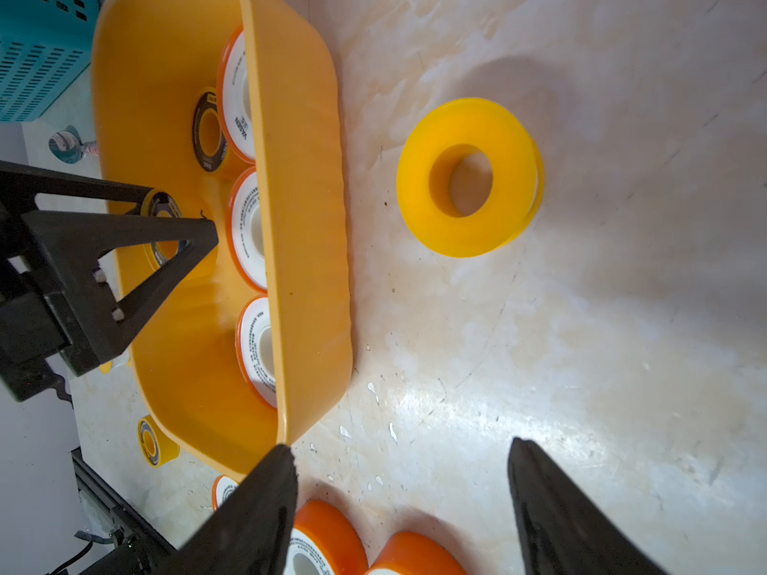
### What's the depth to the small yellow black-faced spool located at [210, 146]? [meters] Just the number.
0.229

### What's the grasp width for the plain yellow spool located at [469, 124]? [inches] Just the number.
2.3

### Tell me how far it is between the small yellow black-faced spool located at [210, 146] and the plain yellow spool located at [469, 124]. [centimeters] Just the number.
19.6

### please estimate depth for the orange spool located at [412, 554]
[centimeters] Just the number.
18.6

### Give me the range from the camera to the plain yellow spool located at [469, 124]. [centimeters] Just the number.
12.6

